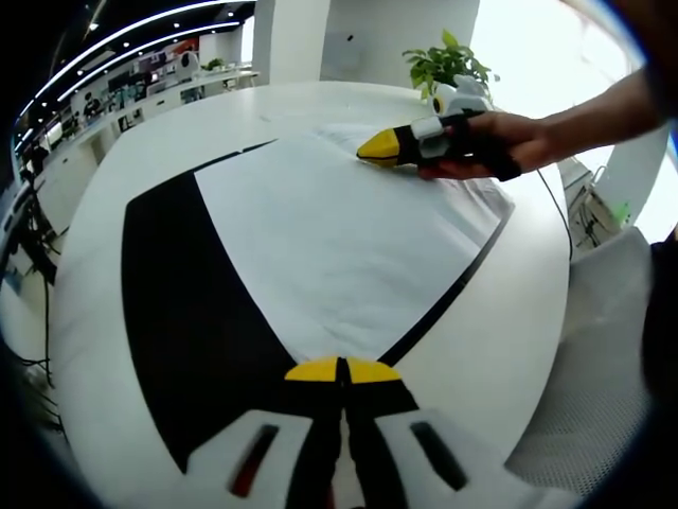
Give me the range from the camera to the spot at column 275, row 331. Give it in centimeters.
=> 12.9
What's the z-distance of the spot at column 248, row 92 from the camera (centimeters)?
=> 62.2
I want to know how far the spot at column 328, row 136 is from the camera. Give it in centimeters.
=> 30.6
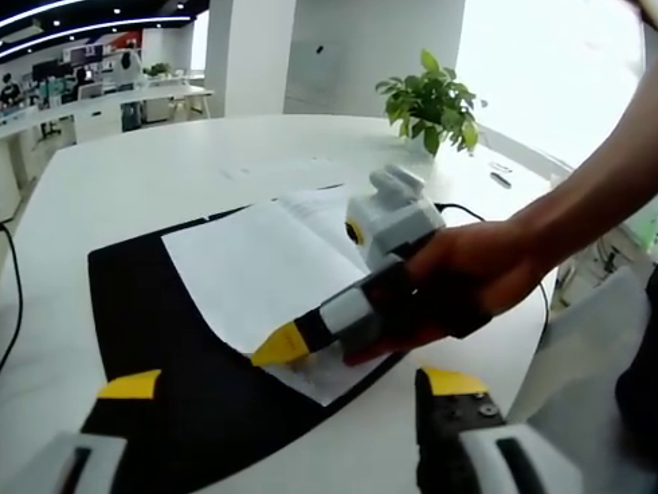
Give me the range from the camera to the spot at column 349, row 384. Give it in centimeters.
=> 22.5
What's the z-distance of the spot at column 514, row 333 from the camera (centimeters)?
=> 30.6
I want to know how far the spot at column 149, row 39 is from the camera. Give it in centimeters.
=> 439.2
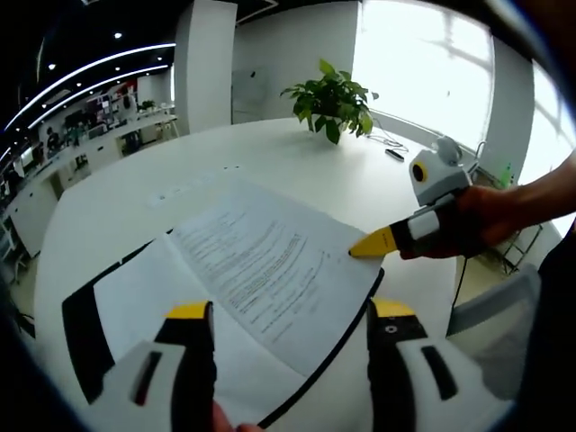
Give me the range from the camera to the spot at column 417, row 204. Give it in centimeters.
=> 44.1
What's the z-distance of the spot at column 247, row 228 from the camera (centimeters)?
=> 30.9
I want to know how far the spot at column 345, row 218 is from the camera. Give it in centimeters.
=> 36.6
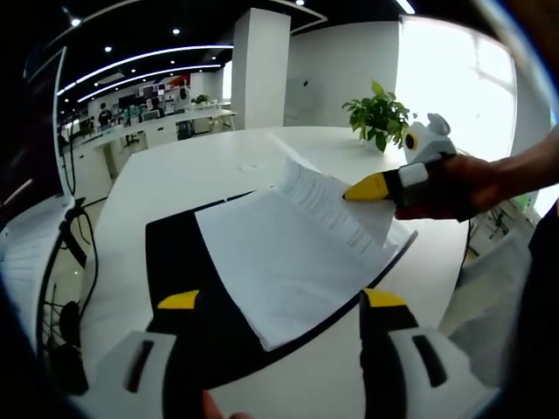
Give me the range from the camera to the spot at column 341, row 84. Give it in centimeters.
=> 232.0
What's the z-distance of the spot at column 359, row 146 from the camera (centimeters)?
=> 91.3
I want to know how far the spot at column 296, row 213 is from the camera. Give it in centimeters.
=> 35.3
